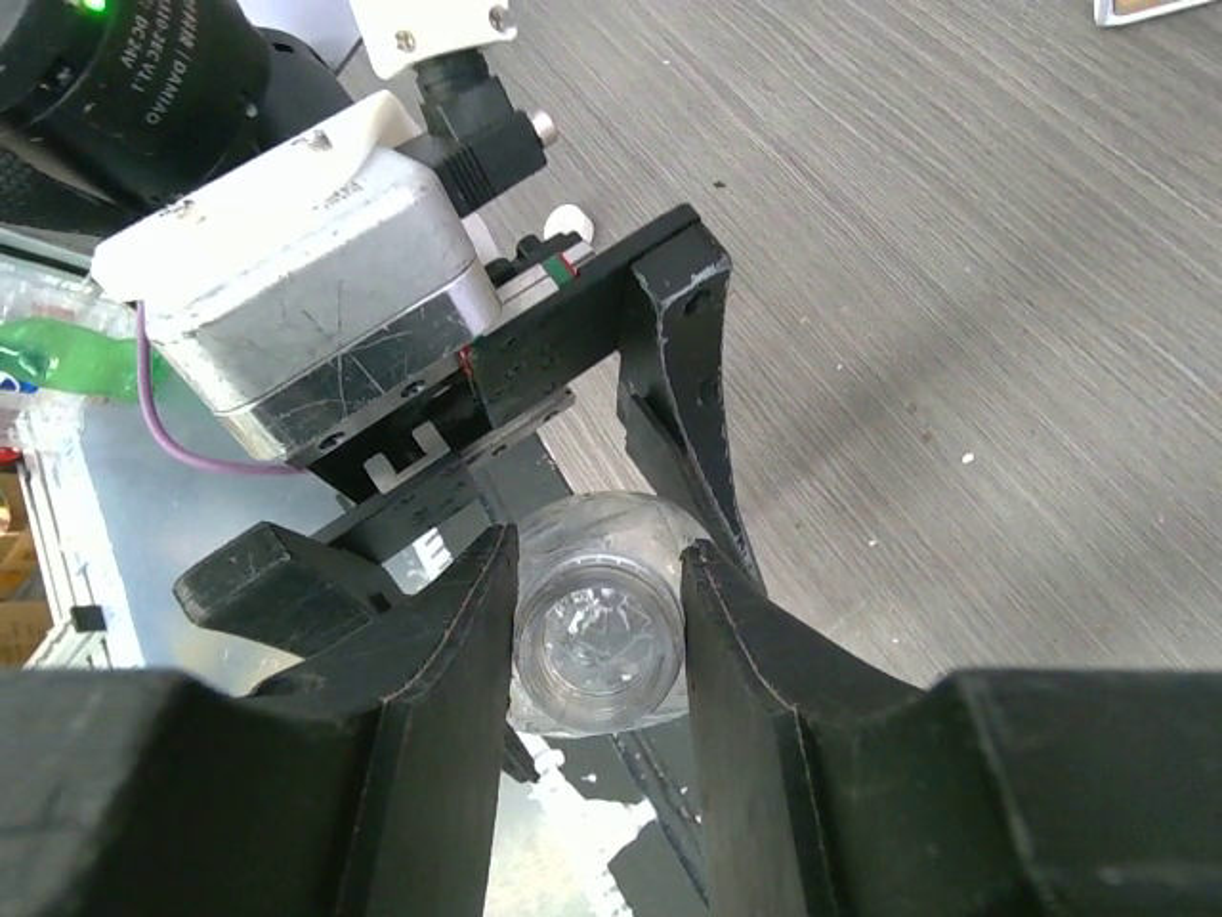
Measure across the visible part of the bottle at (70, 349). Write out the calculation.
Actual size ~ 5.8 cm
Opposite edges: (62, 390), (75, 326)
Apparent size = sqrt((75 - 62)**2 + (390 - 326)**2) = 65 px
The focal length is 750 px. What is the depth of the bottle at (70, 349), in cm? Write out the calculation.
Depth = focal length * actual size / apparent size = 750 * 5.8 / 65 = 66.9 cm
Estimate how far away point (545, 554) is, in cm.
14.9
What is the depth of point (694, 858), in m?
0.41
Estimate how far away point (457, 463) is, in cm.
20.3
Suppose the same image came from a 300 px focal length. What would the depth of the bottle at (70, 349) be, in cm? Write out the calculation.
Depth = focal length * actual size / apparent size = 300 * 5.8 / 65 = 26.8 cm
